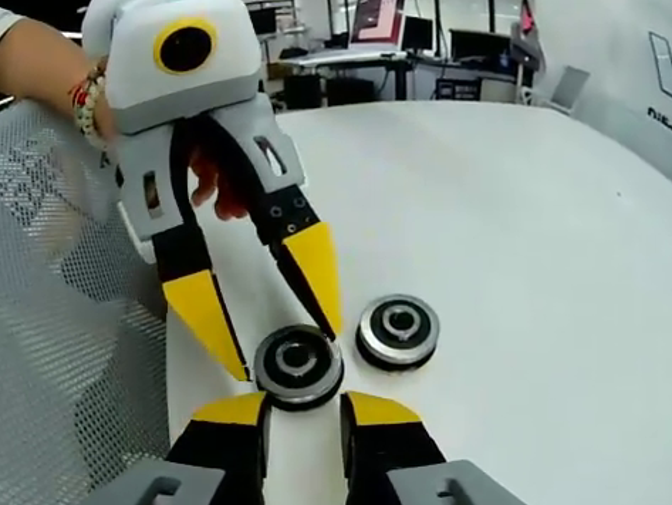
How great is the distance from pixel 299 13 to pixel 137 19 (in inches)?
229.46

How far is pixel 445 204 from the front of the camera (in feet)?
0.886

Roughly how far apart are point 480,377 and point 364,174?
240 mm

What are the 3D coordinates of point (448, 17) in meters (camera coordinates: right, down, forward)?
(1.539, -2.972, 2.794)

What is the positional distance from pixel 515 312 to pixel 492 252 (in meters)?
0.060

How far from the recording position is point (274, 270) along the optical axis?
20.6cm

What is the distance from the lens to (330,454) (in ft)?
0.371

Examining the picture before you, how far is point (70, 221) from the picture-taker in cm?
15.3

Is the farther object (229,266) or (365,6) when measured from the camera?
(365,6)

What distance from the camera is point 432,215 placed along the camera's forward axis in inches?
10.05

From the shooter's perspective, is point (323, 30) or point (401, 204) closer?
point (401, 204)

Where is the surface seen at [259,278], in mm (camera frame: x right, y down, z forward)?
(-52, 18, 200)

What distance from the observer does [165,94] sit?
10.5 cm

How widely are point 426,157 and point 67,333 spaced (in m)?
0.401

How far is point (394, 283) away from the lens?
194mm

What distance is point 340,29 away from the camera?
427.0 centimetres

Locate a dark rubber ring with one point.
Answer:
(297, 332)

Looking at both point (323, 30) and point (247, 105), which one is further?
point (323, 30)
